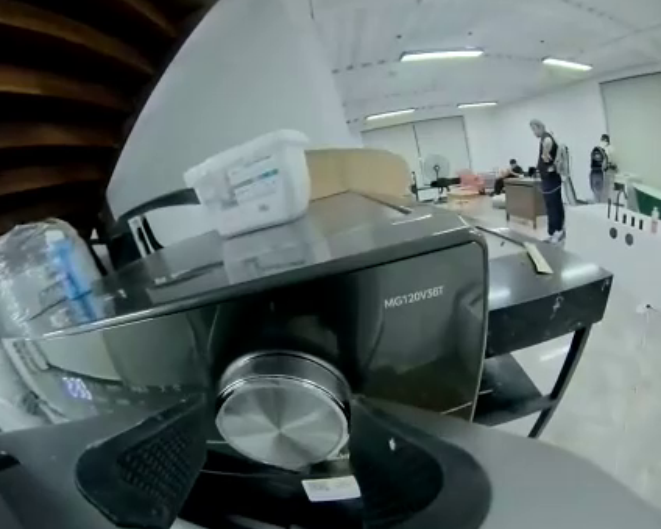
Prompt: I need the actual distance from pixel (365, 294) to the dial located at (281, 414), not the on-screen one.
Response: 6.3 centimeters

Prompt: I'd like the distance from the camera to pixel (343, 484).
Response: 12.4 centimeters

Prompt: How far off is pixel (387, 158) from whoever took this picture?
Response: 88.8 centimeters

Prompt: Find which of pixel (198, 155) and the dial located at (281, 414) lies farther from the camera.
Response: pixel (198, 155)

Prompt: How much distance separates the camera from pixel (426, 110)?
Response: 526.4 centimeters

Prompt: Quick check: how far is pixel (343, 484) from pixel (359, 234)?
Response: 16.3 centimeters

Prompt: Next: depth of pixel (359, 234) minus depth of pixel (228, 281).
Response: 2.4 centimeters

